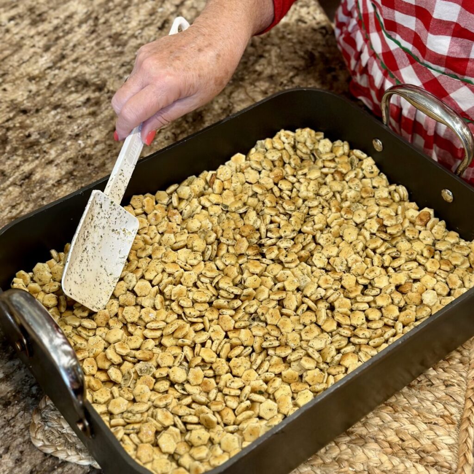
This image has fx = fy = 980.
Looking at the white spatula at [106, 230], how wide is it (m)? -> The white spatula at [106, 230] is roughly 0.047m across.
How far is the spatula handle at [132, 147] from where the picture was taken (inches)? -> The depth of the spatula handle at [132, 147] is 33.2in.
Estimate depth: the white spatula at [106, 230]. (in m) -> The depth of the white spatula at [106, 230] is 0.835m.
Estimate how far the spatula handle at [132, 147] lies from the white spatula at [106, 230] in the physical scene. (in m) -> Between the white spatula at [106, 230] and the spatula handle at [132, 147], the distance is 0.074m.
